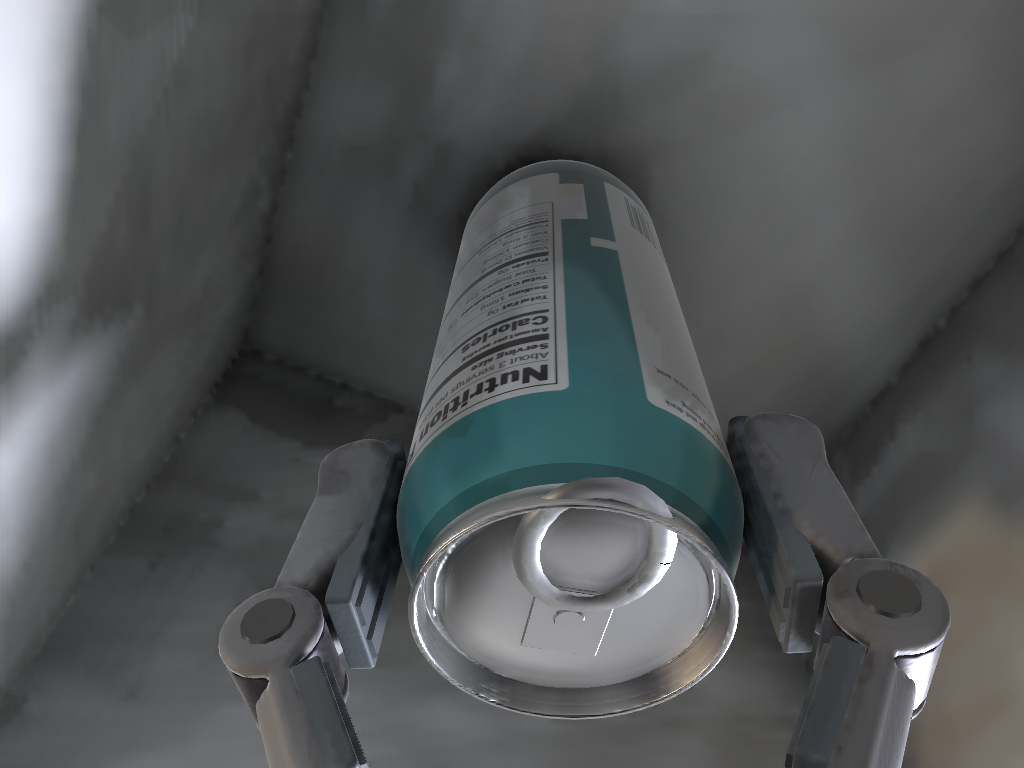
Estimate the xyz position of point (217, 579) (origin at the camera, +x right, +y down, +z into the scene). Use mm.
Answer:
(-67, 45, 168)

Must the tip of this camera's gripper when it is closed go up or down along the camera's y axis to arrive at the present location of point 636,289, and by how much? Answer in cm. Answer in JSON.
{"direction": "up", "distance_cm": 3.3}

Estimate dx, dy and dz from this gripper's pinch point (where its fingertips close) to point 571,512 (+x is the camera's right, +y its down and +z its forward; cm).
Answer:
(-0.1, -0.1, -2.7)

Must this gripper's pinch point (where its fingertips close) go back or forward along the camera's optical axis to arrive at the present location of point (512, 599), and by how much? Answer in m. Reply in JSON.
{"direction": "back", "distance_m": 0.018}

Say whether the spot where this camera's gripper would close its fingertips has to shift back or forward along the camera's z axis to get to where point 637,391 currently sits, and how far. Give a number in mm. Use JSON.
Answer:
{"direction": "back", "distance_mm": 18}

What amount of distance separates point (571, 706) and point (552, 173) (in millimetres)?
119

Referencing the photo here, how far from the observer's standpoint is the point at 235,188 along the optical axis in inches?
6.34

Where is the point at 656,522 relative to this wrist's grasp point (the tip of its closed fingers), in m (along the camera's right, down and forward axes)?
(0.009, 0.000, -0.031)

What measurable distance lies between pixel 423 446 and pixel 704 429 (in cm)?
4.0

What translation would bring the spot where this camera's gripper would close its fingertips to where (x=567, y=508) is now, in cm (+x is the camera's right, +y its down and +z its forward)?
(-0.2, -0.2, -3.0)

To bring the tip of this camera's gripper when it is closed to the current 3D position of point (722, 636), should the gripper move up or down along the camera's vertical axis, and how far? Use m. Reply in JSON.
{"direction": "down", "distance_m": 0.018}

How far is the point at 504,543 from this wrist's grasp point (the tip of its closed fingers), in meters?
0.026

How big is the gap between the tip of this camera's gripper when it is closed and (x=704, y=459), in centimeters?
2.7

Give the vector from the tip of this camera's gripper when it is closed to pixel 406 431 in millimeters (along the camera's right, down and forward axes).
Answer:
(-43, -1, 117)

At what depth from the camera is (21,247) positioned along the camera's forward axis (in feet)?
0.272

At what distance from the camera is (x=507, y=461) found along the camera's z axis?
0.094m

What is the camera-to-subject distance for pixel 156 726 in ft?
0.457

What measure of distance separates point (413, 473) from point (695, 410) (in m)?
0.042

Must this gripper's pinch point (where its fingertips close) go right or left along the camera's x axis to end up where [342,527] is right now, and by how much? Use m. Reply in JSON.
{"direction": "left", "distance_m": 0.033}

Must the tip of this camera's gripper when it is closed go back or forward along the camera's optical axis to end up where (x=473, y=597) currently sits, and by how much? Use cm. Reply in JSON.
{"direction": "back", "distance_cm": 1.8}
